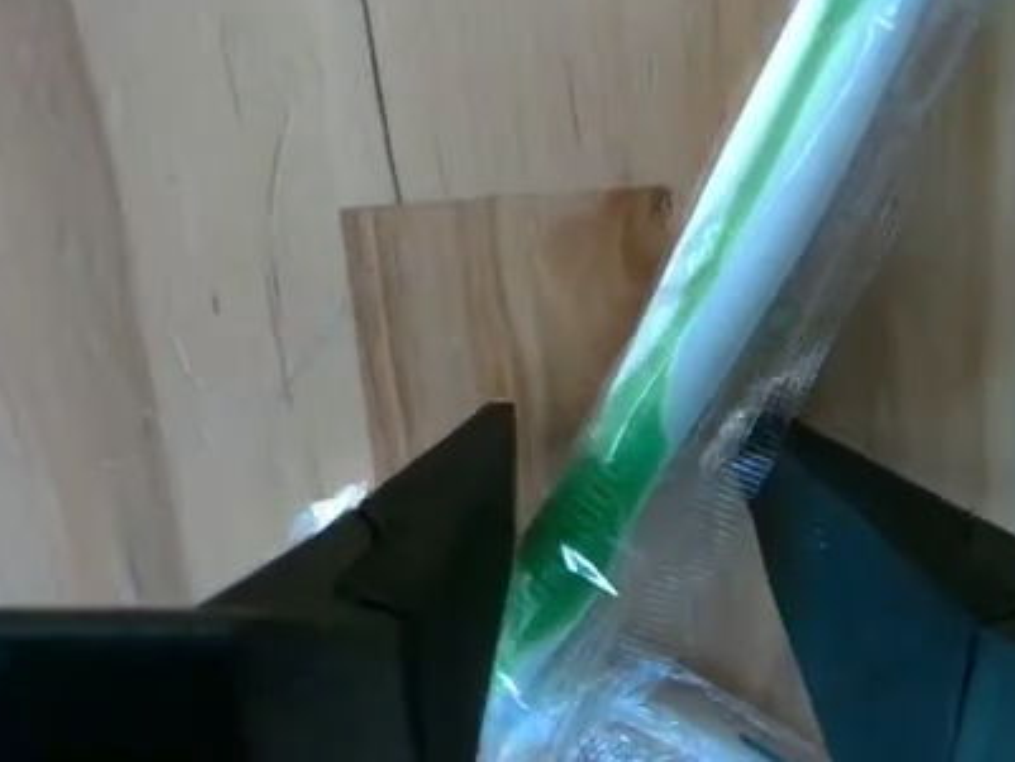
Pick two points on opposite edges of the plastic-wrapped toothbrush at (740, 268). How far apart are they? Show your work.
True size ≈ 1.0 cm
Endpoints: (682, 239), (779, 288)
Size in the image = √((779 - 682)² + (288 - 239)²) = 109 px
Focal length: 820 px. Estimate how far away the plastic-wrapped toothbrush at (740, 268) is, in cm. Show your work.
Depth = focal length × true size / size in the image = 820 × 1.0 / 109 = 7.5 cm
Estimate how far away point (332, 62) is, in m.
0.083
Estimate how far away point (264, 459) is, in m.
0.099
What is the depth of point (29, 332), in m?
0.100
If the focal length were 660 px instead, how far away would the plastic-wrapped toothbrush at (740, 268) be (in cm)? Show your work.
Depth = focal length × true size / size in the image = 660 × 1.0 / 109 = 6.1 cm
